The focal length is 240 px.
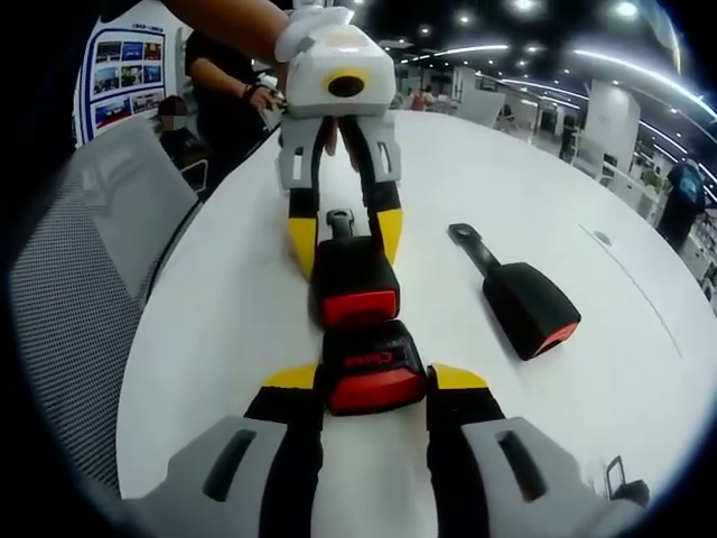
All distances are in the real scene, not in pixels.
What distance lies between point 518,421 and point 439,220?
0.764 feet

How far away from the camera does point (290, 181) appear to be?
0.527 feet

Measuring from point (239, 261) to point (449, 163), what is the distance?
0.427 meters

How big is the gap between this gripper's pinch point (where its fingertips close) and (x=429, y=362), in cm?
3.5

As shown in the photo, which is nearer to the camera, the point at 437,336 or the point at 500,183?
the point at 437,336

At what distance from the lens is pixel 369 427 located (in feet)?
0.335

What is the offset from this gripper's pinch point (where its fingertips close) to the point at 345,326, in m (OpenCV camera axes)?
(-0.016, -0.027, 0.005)

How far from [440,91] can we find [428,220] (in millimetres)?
5728

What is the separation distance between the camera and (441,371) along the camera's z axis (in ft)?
0.310

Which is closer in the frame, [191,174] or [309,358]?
[309,358]

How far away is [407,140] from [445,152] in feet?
0.452

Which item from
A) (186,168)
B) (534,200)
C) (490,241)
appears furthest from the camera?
(186,168)

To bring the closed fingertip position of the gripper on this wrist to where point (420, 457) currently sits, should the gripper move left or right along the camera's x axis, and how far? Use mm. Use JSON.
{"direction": "right", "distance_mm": 23}

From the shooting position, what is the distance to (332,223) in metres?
0.238

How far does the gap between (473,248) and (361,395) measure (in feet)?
0.567

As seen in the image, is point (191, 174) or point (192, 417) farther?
point (191, 174)

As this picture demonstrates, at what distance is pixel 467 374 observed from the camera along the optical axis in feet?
0.287

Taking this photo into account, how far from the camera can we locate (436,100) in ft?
11.801

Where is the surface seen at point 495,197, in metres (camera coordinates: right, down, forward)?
(0.200, -0.103, 0.317)

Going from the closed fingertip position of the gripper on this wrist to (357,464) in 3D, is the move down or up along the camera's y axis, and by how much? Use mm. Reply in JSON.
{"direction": "down", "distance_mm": 37}

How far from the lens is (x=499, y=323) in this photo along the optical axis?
15.0 cm

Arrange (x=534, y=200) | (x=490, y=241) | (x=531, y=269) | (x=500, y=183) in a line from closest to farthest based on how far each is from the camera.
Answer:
(x=531, y=269), (x=490, y=241), (x=534, y=200), (x=500, y=183)

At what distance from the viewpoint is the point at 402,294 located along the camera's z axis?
17.4 cm

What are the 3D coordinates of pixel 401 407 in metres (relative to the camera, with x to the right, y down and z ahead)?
(0.018, 0.072, 0.103)

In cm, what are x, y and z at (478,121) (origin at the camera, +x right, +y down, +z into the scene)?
(71.2, -90.3, 117.4)

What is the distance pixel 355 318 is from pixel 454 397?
7.4cm

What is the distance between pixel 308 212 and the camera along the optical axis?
0.165m
